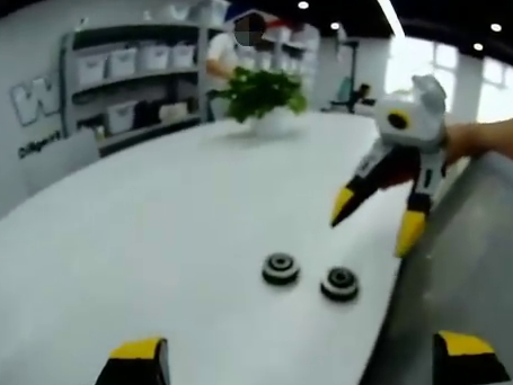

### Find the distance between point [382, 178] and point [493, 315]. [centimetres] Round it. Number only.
20

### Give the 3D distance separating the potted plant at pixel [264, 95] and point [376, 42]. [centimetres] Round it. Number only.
489

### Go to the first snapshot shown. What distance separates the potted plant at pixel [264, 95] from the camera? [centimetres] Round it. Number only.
85

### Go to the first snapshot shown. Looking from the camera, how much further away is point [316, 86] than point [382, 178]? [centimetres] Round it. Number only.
457

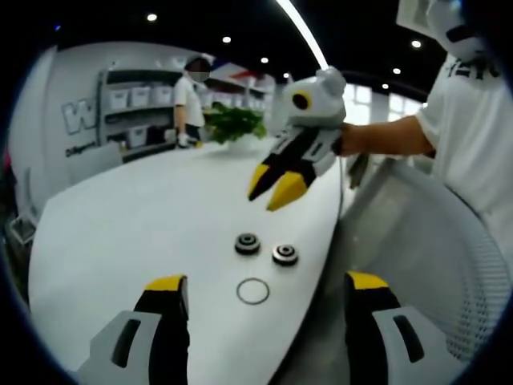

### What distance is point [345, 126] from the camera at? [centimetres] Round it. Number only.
24

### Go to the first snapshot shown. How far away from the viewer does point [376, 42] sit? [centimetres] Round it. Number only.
395

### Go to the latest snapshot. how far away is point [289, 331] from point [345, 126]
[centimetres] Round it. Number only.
31

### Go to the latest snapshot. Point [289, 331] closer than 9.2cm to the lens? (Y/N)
N

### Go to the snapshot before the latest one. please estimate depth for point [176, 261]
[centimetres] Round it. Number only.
31

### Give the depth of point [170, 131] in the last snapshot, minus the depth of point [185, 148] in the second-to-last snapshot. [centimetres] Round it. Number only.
126

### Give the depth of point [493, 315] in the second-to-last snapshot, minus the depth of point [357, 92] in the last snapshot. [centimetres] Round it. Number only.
-360

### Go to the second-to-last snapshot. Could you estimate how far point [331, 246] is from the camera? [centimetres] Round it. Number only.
32

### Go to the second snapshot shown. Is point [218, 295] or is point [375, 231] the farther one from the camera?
point [375, 231]

